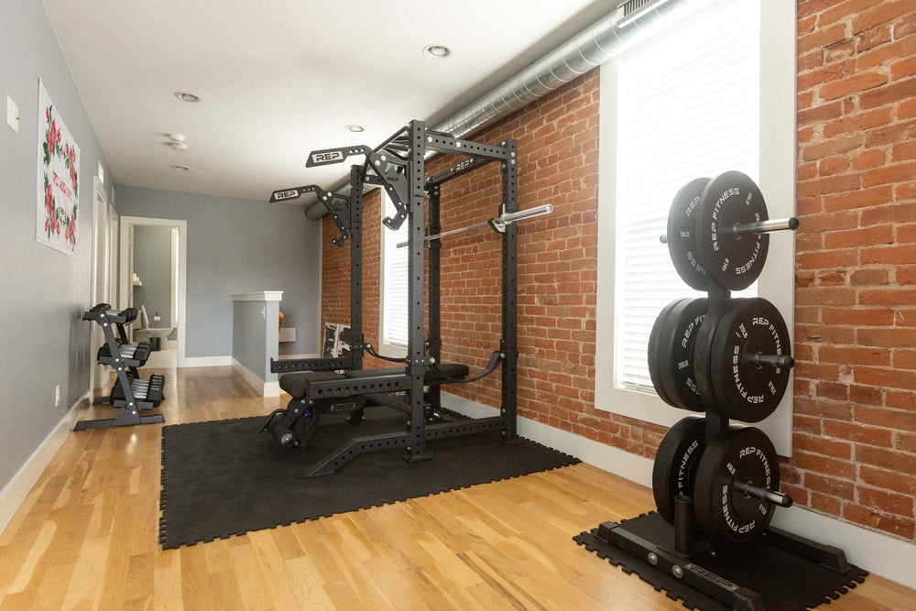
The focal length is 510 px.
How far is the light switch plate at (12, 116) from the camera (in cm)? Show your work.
Edge pixels: (8, 95), (16, 133)
Actual span ≈ 17.6 cm
Span in the image = √((16 - 8)² + (133 - 95)²) = 39 px
Depth = focal length · actual span / span in the image = 510 · 17.6 / 39 = 230.2 cm
